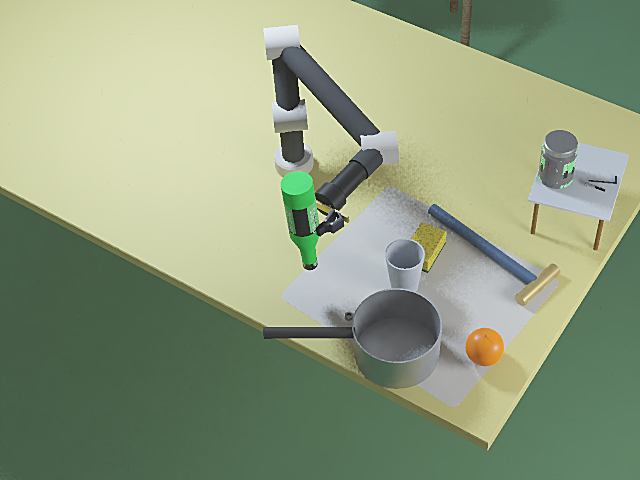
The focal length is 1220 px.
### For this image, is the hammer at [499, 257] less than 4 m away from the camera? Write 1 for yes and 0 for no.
1

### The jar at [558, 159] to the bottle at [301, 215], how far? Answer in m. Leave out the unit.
0.52

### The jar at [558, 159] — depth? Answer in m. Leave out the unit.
2.37

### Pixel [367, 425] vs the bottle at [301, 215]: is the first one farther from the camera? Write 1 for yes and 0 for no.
1

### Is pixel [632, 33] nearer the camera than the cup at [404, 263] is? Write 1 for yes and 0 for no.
0

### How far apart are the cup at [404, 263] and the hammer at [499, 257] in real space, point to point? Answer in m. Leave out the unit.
0.19

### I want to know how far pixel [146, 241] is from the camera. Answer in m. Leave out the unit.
2.57

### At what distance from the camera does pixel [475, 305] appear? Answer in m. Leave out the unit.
2.43

